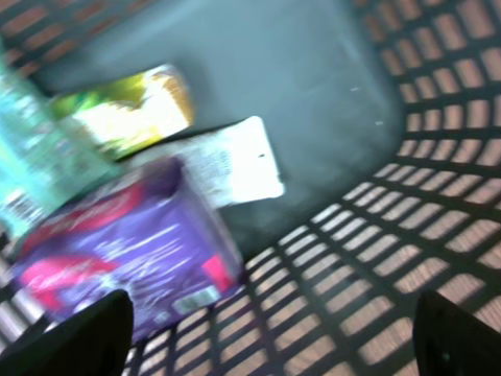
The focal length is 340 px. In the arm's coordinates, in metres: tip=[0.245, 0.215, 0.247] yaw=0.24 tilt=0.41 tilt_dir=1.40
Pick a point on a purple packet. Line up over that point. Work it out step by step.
Purple packet: at (137, 239)
Spot straight below the gripper: (224, 206)
Gap right in the picture ~ -0.060 m
Gap up in the picture ~ -0.009 m
Picture right, in the arm's axes = (cos(yaw), sin(yaw)) = (cos(0.24), sin(0.24)) = (0.971, 0.238)
Picture up, in the arm's axes = (-sin(yaw), cos(yaw)) = (-0.238, 0.971)
Move = gap right * picture right + gap up * picture up = -0.060 * (0.971, 0.238) + (-0.009) * (-0.238, 0.971) = (-0.056, -0.023) m
Goal = tip + move = (0.245, 0.215) + (-0.056, -0.023) = (0.189, 0.192) m
Length of the move = sqrt((-0.056)**2 + (-0.023)**2) = 0.061 m
Lined up before the move (within 0.02 m)? 0.061 >= 0.02, so no
